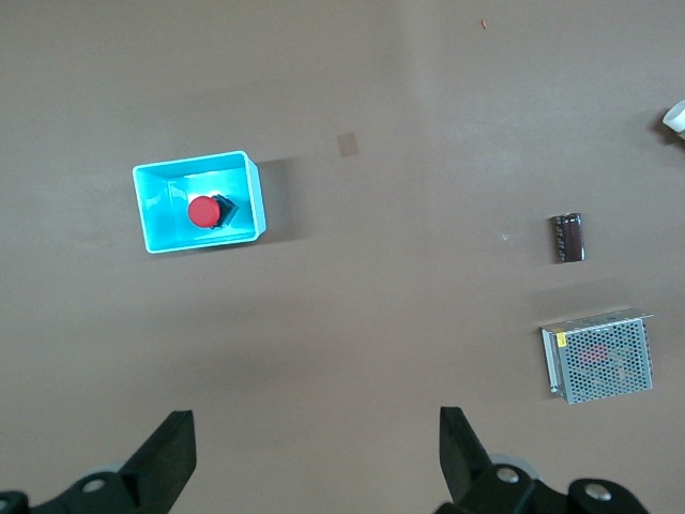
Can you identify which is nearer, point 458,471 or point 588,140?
point 458,471

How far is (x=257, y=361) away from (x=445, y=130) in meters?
0.410

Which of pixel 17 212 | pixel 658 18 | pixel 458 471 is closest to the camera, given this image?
pixel 458 471

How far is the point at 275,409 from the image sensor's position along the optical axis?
0.599m

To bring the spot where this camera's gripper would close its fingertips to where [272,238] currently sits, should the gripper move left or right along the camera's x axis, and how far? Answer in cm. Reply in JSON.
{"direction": "left", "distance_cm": 9.1}

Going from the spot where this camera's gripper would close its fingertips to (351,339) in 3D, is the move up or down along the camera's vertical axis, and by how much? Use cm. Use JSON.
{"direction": "down", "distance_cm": 4.7}

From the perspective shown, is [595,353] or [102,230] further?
[102,230]

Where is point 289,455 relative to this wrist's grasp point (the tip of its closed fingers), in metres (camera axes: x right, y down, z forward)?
(-0.072, 0.222, 0.441)

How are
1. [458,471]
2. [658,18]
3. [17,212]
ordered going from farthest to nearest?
[17,212] → [658,18] → [458,471]

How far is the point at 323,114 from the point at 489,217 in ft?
0.855

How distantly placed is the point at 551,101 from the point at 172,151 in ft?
1.664

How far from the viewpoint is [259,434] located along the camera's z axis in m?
0.604

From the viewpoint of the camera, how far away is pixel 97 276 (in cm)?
58.9

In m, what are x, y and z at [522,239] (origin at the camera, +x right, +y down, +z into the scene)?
(0.237, -0.030, 0.554)

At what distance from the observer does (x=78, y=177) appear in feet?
1.885

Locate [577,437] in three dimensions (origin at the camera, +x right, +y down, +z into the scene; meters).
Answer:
(0.327, 0.248, 0.581)

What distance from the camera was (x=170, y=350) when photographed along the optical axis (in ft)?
1.956

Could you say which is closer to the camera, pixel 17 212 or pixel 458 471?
pixel 458 471

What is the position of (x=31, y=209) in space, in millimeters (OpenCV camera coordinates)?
(-446, -74, 583)

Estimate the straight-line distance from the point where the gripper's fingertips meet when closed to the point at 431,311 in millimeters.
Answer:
427

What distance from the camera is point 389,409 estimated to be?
590mm

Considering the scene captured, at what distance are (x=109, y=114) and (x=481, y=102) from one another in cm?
50.0

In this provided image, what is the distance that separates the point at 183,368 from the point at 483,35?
2.001 feet

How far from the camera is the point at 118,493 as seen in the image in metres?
0.100

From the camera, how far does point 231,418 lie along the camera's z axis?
1.979 ft

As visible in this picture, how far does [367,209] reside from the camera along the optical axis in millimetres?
560

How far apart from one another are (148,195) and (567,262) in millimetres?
543
